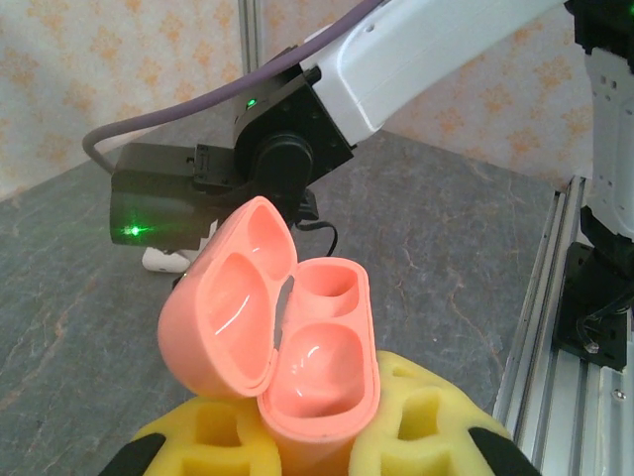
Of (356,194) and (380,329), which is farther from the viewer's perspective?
(356,194)

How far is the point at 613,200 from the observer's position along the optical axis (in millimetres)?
349

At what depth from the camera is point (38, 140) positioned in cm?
60.1

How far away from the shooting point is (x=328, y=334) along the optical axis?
8.2 cm

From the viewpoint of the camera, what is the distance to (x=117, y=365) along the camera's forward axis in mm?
391

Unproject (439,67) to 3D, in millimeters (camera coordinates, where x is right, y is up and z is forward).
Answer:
(73, 98, 222)

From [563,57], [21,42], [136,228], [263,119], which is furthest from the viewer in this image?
[563,57]

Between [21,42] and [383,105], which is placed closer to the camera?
[383,105]

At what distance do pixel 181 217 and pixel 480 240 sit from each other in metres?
0.448

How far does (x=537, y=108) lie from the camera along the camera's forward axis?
0.678m

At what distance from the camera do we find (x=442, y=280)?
1.636 feet

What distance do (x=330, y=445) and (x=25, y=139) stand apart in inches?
27.79

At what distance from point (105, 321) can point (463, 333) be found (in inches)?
15.76

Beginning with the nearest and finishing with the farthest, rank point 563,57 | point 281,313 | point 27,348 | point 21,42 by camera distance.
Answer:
point 281,313 < point 27,348 < point 21,42 < point 563,57

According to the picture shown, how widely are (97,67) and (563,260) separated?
0.778 meters

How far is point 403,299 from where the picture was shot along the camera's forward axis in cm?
47.2

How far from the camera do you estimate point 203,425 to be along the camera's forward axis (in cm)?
6.9

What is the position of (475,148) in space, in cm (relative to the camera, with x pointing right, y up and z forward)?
(32.5, 18.1, 77.4)

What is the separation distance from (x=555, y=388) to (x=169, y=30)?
820mm

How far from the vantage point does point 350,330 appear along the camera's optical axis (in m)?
0.081

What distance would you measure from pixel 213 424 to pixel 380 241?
0.491 metres

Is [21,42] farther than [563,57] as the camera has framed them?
No

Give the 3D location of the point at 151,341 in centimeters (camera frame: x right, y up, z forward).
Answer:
(-17.2, -10.9, 41.3)
